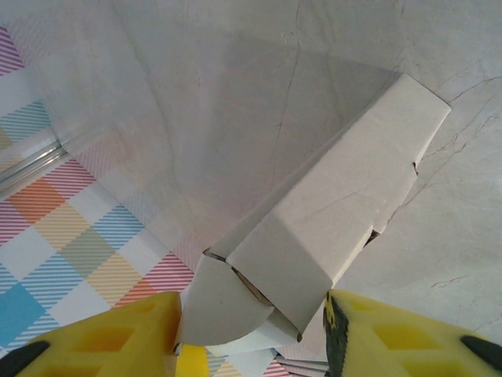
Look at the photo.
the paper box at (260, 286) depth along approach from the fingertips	6 mm
